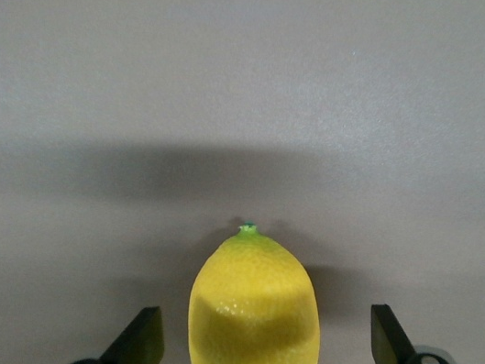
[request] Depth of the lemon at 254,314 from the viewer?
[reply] The camera is 0.15 metres from the lemon at 254,314.
